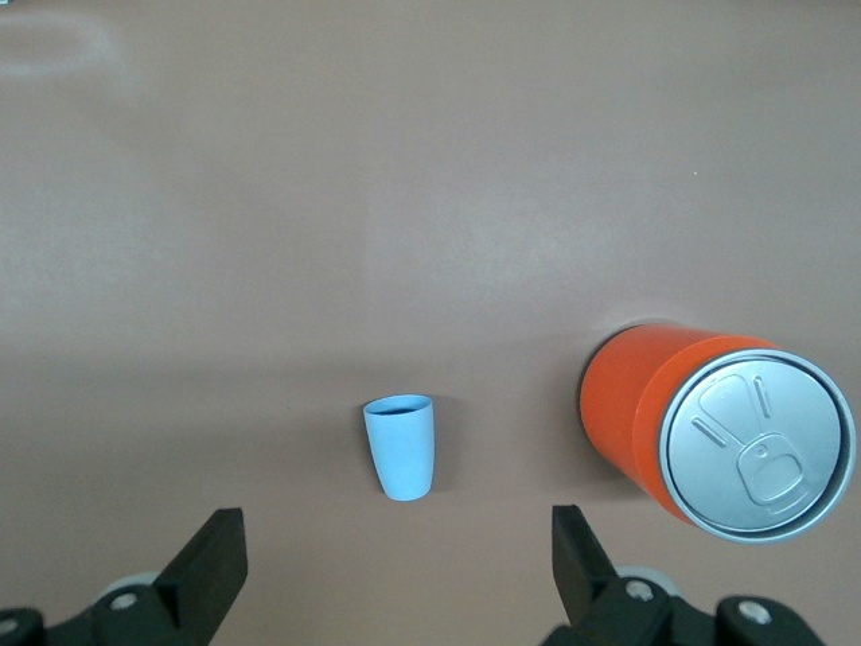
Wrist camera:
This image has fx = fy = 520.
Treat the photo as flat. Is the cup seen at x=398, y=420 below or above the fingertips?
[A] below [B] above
[B]

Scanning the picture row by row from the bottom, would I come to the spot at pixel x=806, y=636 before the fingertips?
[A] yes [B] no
[A]

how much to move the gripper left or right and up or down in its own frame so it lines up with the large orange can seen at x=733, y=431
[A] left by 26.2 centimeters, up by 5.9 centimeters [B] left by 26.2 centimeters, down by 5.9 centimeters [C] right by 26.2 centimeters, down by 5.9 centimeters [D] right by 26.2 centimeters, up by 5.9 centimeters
[C]

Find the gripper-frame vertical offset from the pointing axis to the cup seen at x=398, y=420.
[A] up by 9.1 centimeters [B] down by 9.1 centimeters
[B]

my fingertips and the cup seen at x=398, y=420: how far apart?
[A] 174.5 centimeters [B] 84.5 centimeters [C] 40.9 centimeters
[C]

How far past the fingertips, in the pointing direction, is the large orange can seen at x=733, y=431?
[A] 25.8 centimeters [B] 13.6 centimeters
[A]

